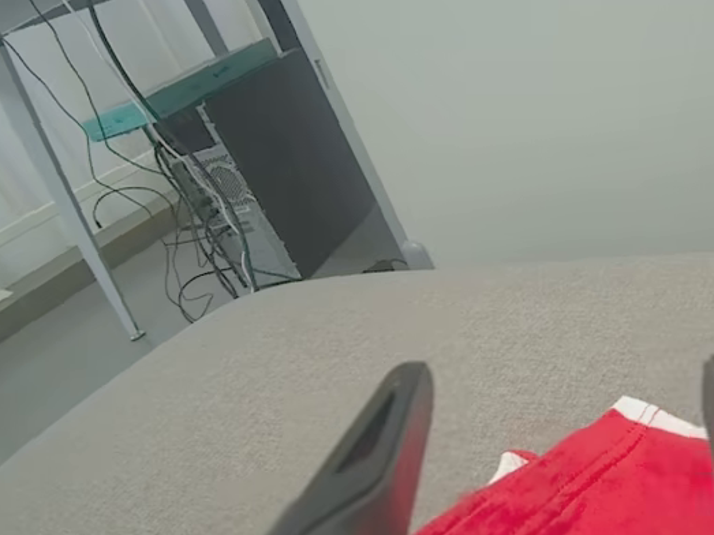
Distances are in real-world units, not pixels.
* **the spot at x=251, y=433 distance from the spot at x=710, y=217:** 20 inches
* **the spot at x=578, y=325/the spot at x=710, y=217 farther from lens:** the spot at x=710, y=217
* **distance from the spot at x=578, y=325 to the spot at x=565, y=309:** 1 inch
* **measured depth of the spot at x=36, y=302:** 75 inches
* **the spot at x=541, y=64 distance to camera:** 26 inches
